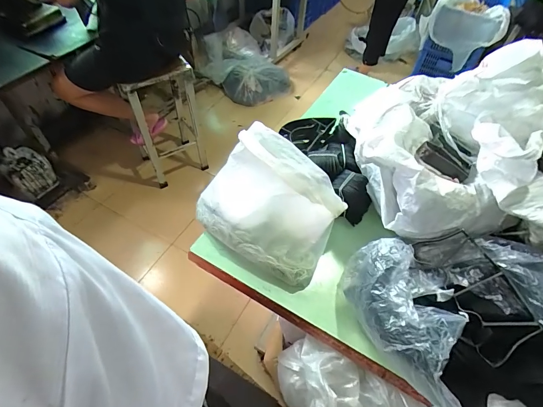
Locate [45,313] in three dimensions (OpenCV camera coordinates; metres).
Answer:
(-0.093, 0.045, 0.131)

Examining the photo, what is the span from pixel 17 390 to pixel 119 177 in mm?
1813

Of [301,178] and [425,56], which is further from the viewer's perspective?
[425,56]

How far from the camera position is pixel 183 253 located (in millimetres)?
1564

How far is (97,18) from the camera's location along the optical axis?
3.648ft

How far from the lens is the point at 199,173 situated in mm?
1848

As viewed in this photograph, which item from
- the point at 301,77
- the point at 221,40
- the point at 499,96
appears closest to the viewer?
the point at 499,96

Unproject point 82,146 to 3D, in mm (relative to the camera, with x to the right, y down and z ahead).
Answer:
(-990, -301, 1664)

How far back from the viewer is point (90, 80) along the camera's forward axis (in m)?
1.298

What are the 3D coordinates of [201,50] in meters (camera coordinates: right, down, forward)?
(-0.453, -0.990, 2.053)

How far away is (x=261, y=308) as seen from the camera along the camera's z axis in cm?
137.3

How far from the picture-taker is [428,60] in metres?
2.442

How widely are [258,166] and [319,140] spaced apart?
338 mm

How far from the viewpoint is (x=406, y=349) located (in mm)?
545

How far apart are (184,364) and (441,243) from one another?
2.086 feet

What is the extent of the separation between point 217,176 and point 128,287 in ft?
2.019

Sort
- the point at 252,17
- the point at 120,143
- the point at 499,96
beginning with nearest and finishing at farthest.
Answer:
the point at 499,96 → the point at 120,143 → the point at 252,17

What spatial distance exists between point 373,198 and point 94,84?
1.202 m

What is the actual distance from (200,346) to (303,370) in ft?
1.555

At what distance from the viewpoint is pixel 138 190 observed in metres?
1.775

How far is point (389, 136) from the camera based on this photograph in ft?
2.251

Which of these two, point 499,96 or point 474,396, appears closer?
point 474,396

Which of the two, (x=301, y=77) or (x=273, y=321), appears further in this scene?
(x=301, y=77)
